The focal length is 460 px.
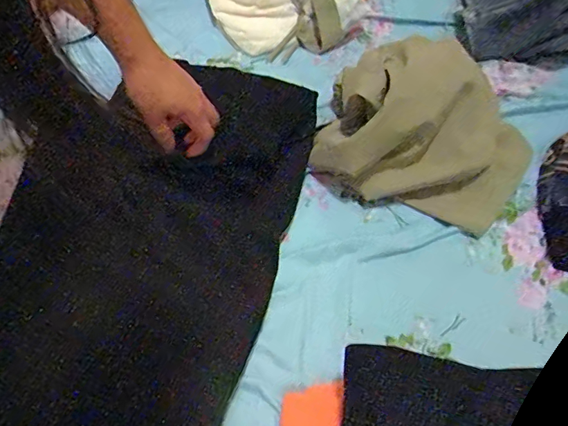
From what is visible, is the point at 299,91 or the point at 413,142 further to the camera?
the point at 299,91

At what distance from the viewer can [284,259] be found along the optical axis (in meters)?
0.490

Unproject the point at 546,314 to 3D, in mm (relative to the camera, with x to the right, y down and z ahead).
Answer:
(269, 104, 474)

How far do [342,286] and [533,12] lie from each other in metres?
0.420

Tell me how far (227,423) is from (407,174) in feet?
1.011

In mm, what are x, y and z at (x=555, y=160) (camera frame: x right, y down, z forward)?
(322, -62, 550)

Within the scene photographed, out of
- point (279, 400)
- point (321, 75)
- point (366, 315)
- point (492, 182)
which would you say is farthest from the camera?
point (321, 75)

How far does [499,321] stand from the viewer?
1.545 ft

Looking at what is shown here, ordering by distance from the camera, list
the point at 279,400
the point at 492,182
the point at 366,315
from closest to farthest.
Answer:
the point at 279,400, the point at 366,315, the point at 492,182

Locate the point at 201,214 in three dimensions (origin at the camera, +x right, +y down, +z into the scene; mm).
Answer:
(-87, 2, 488)

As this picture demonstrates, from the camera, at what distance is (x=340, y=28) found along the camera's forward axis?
0.629m

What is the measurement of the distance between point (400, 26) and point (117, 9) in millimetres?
413

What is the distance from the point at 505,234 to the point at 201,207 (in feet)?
1.094

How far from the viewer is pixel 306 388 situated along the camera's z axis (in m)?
0.432

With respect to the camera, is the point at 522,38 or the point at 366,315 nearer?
the point at 366,315

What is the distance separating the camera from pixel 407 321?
475mm

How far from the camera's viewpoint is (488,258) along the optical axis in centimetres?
50.4

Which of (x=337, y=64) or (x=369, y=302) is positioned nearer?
(x=369, y=302)

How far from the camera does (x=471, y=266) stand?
0.501m

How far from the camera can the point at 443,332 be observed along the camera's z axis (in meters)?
0.468

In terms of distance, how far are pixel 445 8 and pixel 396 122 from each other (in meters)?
0.266

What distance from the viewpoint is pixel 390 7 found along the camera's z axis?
68.0 cm

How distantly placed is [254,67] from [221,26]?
0.078 metres
